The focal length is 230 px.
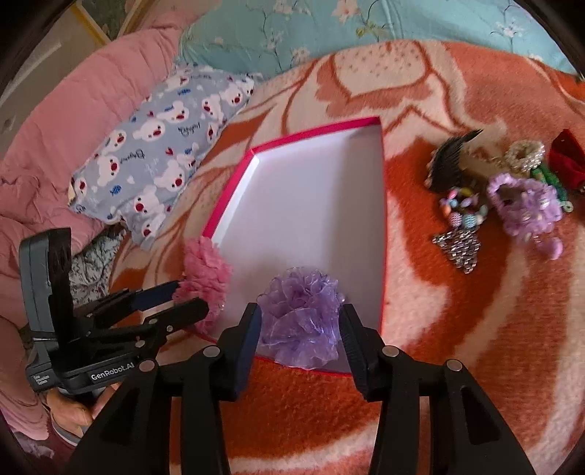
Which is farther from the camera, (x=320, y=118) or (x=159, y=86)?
(x=159, y=86)

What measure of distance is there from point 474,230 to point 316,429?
211 millimetres

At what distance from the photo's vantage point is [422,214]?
188 mm

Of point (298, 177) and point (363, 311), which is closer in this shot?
point (363, 311)

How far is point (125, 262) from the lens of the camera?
17.04 inches

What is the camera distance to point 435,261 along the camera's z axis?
16.4cm

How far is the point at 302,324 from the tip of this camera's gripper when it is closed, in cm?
1.4

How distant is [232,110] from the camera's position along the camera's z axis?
50.4 cm

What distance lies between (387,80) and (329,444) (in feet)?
1.679

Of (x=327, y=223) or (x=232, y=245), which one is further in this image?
(x=232, y=245)

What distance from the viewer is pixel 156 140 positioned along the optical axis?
1.239 feet

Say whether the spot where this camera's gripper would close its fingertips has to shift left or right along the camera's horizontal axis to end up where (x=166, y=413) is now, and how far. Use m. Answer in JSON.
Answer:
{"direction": "left", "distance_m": 0.046}

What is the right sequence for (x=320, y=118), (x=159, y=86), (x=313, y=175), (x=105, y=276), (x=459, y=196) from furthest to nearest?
(x=105, y=276) → (x=159, y=86) → (x=320, y=118) → (x=313, y=175) → (x=459, y=196)

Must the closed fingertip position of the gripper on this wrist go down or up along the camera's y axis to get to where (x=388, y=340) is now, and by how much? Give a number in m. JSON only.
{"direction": "down", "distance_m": 0.028}

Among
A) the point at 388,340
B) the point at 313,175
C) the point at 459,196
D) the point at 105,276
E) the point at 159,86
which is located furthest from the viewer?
the point at 105,276

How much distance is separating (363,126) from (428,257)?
19.3 cm

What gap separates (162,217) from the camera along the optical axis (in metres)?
0.428

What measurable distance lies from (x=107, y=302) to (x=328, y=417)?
0.725 ft

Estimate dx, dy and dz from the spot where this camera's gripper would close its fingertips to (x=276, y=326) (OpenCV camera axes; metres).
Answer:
(-0.015, 0.013, 0.014)

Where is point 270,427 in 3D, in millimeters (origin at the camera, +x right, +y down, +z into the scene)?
(-21, 140, 139)

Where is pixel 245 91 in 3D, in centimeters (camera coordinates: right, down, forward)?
(-14.4, -44.7, 50.4)

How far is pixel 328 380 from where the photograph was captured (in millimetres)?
146

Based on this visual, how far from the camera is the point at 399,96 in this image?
0.278 m

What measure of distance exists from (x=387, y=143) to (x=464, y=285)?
198mm

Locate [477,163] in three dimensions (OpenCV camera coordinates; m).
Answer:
(0.183, -0.089, 0.161)

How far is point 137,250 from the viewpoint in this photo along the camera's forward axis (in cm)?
42.4

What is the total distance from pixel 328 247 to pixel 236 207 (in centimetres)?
16.6
